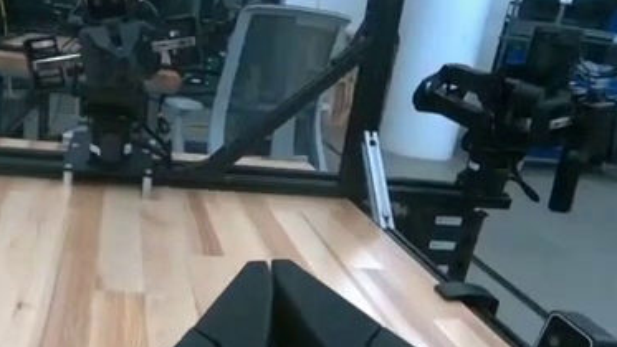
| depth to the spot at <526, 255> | 317cm. |
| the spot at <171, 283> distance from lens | 49cm. |
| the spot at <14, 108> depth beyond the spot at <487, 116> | 121cm. |
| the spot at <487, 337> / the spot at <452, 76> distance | 67cm. |
